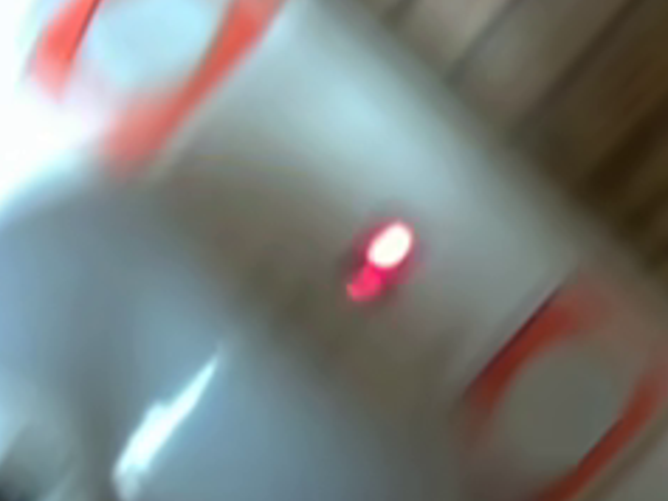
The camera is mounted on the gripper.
Prompt: From where the camera sits, does point (339, 71) lie nearer than point (184, 339)? True or false?
Response: False.

Prompt: Point (77, 434) is it farther from camera than point (379, 274)? True or false?
Response: False.

Prompt: camera to point (565, 341) distance pls
Answer in millimetres. Number only.
Response: 89

Prompt: depth of point (627, 243)
Answer in millimetres. Number only.
Response: 106

